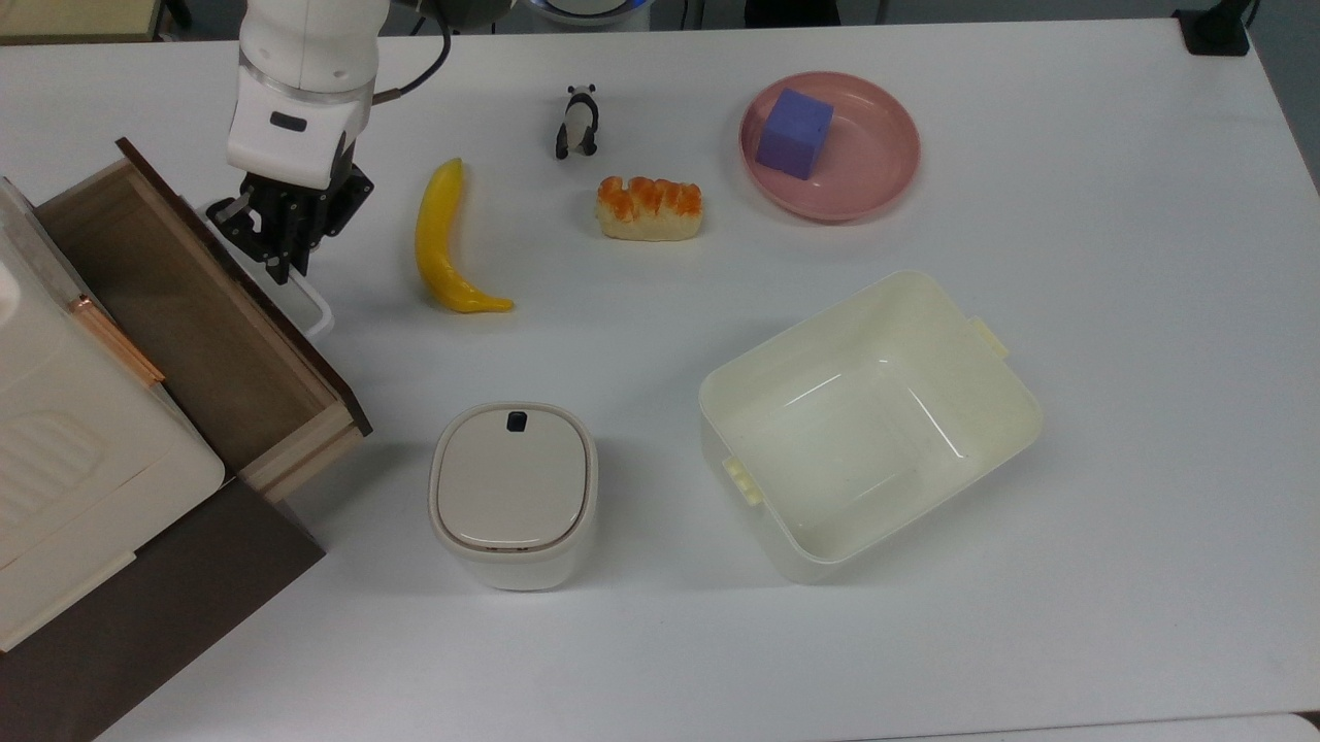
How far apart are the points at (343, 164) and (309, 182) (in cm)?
8.4
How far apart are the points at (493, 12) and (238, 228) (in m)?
0.246
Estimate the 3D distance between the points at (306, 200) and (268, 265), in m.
0.080
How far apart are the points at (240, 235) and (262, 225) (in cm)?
4.5
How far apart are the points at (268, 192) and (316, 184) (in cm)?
10.4
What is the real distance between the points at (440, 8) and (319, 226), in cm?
20.8
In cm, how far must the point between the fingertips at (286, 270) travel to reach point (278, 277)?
1.7
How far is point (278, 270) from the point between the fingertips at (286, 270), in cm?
2.0
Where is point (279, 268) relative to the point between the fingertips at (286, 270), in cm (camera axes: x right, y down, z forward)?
0.4, 0.1, -2.3
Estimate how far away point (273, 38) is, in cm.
56.3
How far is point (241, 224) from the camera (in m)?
0.688
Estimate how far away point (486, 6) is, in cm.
63.6
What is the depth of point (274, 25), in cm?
55.2
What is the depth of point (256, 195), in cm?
67.2
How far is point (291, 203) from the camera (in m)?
0.692
